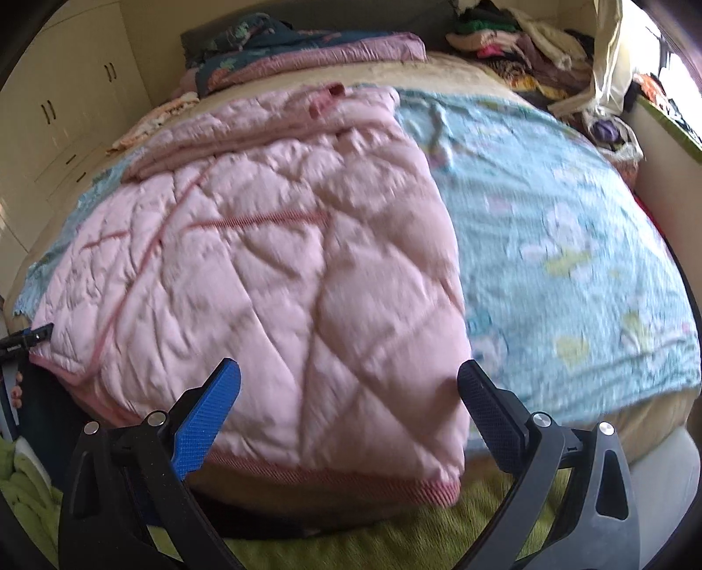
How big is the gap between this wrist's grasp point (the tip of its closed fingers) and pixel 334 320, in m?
0.025

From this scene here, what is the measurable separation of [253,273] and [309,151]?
178 mm

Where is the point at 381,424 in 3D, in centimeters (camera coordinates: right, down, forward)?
(1.4, 6.2, 11.0)

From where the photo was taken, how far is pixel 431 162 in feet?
0.913

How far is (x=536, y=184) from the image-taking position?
0.246 meters

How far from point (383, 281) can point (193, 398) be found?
0.113 metres

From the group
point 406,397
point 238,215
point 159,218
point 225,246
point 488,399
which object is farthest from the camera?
point 159,218

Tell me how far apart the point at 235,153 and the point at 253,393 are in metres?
0.321

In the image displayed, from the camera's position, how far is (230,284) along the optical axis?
167 millimetres

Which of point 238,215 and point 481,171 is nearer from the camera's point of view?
point 238,215

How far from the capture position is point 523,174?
0.847ft

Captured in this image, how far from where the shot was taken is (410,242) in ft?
0.545

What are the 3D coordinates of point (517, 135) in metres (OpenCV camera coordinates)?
(0.293, -0.265, 0.345)

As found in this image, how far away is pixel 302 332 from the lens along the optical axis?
144 mm

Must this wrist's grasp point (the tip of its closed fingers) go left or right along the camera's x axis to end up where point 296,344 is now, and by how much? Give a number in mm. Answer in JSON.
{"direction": "left", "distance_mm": 30}

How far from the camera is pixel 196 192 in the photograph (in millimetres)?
254

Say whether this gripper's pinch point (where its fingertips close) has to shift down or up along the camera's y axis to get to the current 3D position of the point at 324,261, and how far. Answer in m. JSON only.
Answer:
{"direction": "up", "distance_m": 0.053}

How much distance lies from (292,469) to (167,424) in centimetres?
7.7

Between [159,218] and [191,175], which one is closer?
[159,218]

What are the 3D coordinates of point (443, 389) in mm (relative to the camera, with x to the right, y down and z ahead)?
(44, 47, 113)

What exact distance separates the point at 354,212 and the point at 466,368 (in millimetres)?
133

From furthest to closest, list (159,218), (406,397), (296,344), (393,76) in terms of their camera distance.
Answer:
(393,76), (159,218), (296,344), (406,397)

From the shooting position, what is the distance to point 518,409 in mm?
69

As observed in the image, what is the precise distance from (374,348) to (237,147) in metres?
0.338

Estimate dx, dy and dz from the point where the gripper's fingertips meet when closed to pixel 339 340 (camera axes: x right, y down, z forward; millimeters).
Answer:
(-6, -10, 7)

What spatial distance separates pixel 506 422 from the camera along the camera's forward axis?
0.066m

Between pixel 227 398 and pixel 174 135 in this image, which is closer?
pixel 227 398
